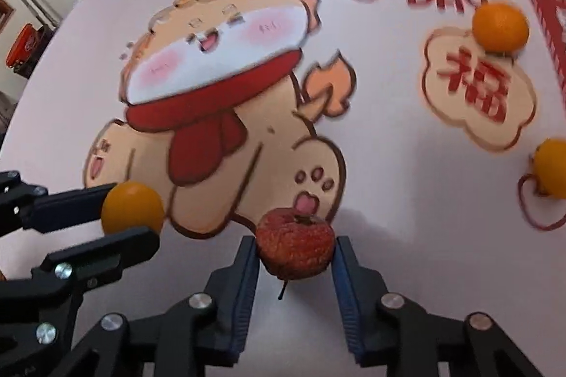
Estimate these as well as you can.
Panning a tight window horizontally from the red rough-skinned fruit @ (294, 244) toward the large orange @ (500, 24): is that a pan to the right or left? right
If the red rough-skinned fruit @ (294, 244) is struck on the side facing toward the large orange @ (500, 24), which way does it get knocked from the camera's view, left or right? left
